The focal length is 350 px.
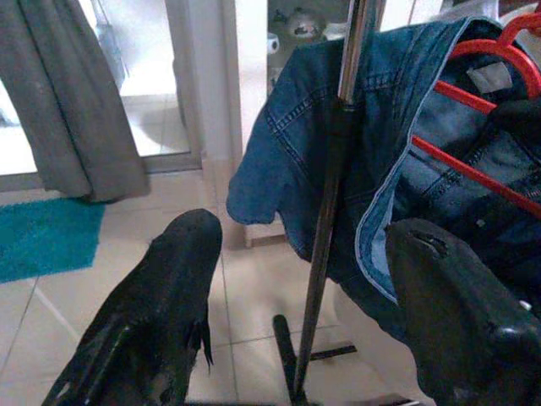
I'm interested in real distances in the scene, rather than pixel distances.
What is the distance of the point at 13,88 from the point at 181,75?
17.76 inches

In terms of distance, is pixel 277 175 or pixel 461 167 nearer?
pixel 461 167

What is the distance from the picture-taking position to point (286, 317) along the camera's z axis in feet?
3.031

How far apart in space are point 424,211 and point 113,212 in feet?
3.625

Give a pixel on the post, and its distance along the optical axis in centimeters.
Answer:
(330,211), 36.2 centimeters

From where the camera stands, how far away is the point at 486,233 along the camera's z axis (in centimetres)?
29.7

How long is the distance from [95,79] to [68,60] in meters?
0.070

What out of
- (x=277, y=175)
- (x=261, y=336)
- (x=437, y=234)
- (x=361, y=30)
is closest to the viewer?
(x=437, y=234)

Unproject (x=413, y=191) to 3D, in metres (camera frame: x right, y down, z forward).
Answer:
(0.125, -0.009, 0.308)

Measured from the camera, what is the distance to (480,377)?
6.2 centimetres

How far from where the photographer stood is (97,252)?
3.485 feet

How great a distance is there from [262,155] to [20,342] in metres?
0.882

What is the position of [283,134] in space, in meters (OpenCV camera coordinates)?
(0.011, -0.074, 0.377)

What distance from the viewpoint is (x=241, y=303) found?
0.953 m

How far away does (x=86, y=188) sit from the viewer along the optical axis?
1.051 m

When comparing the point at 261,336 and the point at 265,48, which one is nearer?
the point at 265,48

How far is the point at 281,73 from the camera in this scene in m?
0.356

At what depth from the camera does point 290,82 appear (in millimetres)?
350
